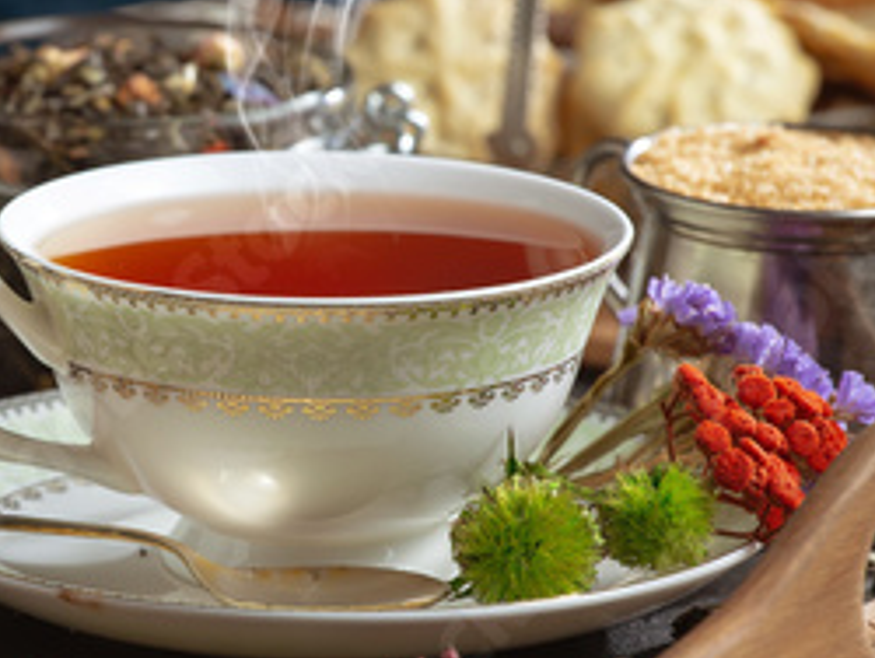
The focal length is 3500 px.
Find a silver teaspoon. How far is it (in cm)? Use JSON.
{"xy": [78, 530], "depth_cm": 57.6}
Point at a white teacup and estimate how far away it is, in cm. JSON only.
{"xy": [285, 362], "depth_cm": 55.8}
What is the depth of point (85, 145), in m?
0.683
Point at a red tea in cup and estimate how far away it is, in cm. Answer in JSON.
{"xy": [344, 253], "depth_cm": 60.4}
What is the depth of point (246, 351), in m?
0.558
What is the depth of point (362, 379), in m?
0.560
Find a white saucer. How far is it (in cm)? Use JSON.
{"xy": [183, 603], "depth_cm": 54.9}
